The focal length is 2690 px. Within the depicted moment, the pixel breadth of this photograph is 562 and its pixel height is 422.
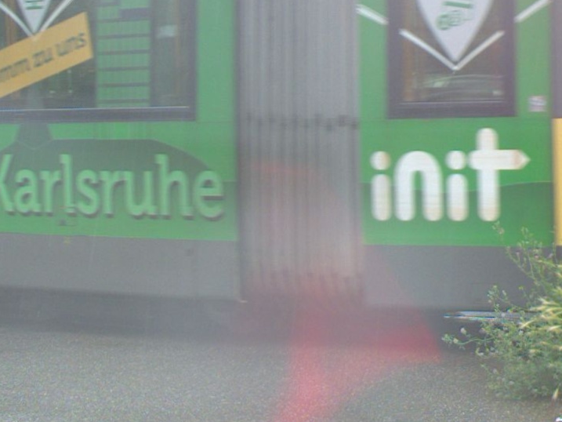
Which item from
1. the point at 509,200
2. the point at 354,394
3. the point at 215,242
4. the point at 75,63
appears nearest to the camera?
the point at 354,394

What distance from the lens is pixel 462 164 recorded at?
45.1ft

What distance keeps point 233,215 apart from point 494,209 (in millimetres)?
1702

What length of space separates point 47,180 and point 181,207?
115 cm

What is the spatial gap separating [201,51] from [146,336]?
1.84 metres

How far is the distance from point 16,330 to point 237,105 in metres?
2.69

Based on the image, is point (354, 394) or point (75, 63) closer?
point (354, 394)

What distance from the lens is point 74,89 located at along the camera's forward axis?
1572 cm

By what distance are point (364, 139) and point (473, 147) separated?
645 millimetres

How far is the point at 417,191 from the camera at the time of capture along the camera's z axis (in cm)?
1393

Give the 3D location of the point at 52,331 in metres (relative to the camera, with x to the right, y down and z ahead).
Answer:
(-1.41, 0.73, 16.56)

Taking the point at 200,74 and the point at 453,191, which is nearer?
the point at 453,191

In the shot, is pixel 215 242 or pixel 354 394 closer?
pixel 354 394

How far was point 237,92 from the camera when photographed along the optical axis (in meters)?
14.7

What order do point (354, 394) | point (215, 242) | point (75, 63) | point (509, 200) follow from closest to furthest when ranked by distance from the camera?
point (354, 394) < point (509, 200) < point (215, 242) < point (75, 63)

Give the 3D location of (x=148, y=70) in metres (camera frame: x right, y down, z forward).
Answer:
(-0.75, -0.79, 15.18)

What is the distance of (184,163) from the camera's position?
14912 mm

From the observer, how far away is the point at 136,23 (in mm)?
15338

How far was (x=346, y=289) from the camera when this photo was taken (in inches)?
562

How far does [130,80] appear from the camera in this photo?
15.3 m

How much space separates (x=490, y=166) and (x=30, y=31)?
350 centimetres

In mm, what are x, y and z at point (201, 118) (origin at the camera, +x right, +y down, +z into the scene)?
(-439, -501, 14724)

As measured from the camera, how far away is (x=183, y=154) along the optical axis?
14.9 metres
